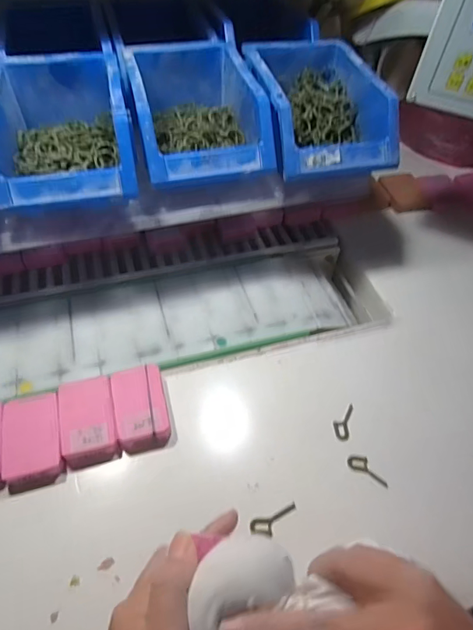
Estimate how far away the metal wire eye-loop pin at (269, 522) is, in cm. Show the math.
Opposite edges: (249, 528), (296, 508)
True span ≈ 4.1 cm
Apparent span = sqrt((296 - 249)^2 + (528 - 508)^2) = 51 px
Focal length ≈ 430 px
Depth = focal length * true span / apparent span = 430 * 4.1 / 51 = 34.6 cm
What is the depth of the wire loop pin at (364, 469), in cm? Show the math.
Opposite edges: (346, 461), (387, 483)
True span ≈ 4.1 cm
Apparent span = sqrt((387 - 346)^2 + (483 - 461)^2) = 47 px
Depth = focal length * true span / apparent span = 430 * 4.1 / 47 = 37.5 cm
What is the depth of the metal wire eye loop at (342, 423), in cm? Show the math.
Opposite edges: (349, 404), (344, 441)
True span ≈ 3.6 cm
Apparent span = sqrt((349 - 344)^2 + (441 - 404)^2) = 37 px
Depth = focal length * true span / apparent span = 430 * 3.6 / 37 = 41.8 cm
